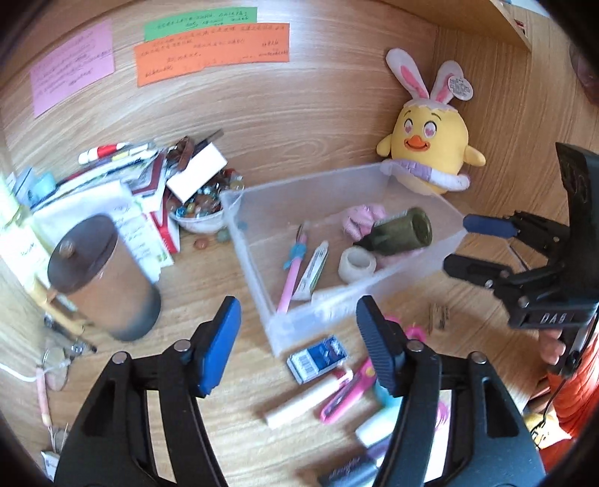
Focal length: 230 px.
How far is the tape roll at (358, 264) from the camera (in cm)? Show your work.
Real span: about 4.3 cm
Opposite edges: (338, 270), (374, 256)
Span in the image = sqrt((374 - 338)^2 + (270 - 256)^2) = 39 px
Distance from the camera = focal length * real span / span in the image = 230 * 4.3 / 39 = 25.4 cm
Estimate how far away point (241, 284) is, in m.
0.251
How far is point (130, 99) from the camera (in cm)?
19.2
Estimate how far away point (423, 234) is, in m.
0.197
